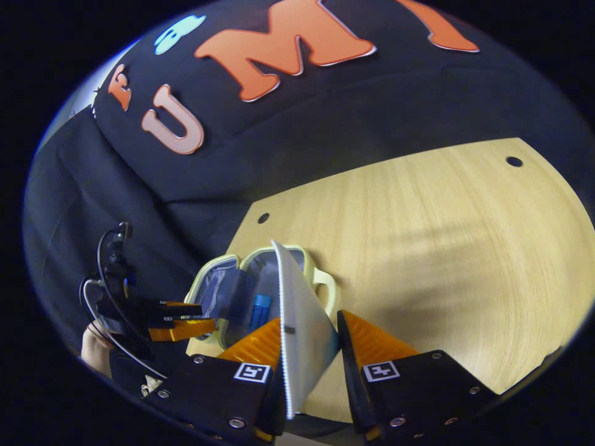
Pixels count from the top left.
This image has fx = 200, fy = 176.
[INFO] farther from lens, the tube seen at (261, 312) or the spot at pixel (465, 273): The tube seen at (261, 312).
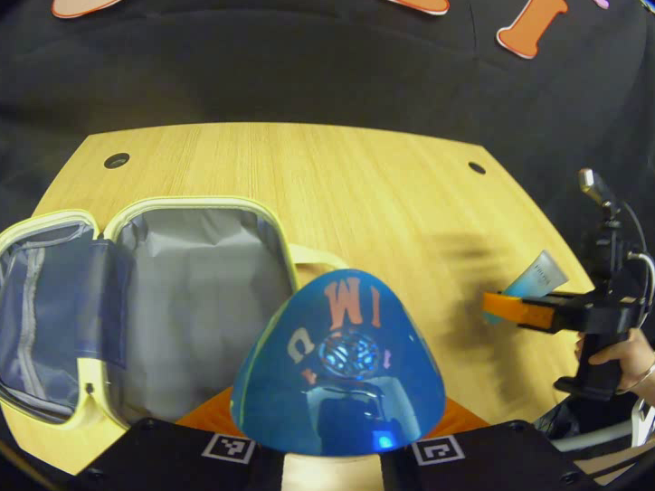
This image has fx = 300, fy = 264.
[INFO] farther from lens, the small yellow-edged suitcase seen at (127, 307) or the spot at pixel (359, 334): The small yellow-edged suitcase seen at (127, 307).
